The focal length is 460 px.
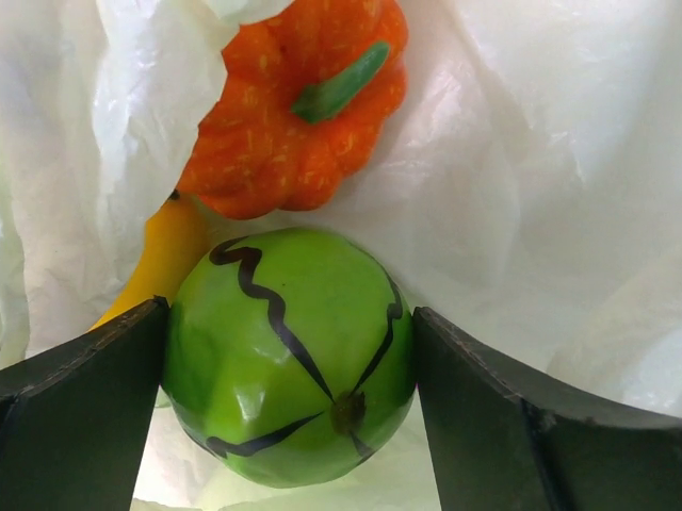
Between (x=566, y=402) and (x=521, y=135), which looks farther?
(x=521, y=135)

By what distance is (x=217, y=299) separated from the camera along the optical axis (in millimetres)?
115

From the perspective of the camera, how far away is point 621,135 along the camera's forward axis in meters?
0.149

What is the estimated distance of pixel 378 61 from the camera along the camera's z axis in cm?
10.9

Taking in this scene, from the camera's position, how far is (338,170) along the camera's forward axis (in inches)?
5.37

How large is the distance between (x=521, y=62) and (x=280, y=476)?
14.1cm

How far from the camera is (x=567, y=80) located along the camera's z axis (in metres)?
0.148

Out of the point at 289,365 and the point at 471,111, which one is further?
the point at 471,111

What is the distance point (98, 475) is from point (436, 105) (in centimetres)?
14.1

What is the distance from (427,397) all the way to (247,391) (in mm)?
41

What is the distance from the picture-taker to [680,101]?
0.146 m

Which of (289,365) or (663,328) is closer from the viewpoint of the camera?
(289,365)

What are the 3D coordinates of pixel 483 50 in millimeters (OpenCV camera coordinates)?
(45, -65, 150)

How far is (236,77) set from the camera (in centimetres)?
10.4

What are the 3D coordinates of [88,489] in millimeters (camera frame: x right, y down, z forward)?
(-42, 39, 72)

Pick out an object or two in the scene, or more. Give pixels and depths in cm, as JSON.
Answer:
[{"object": "round green fruit", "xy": [288, 357], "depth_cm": 10.5}]

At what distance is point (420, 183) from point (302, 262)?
64 millimetres

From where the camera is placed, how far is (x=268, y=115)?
0.115 meters
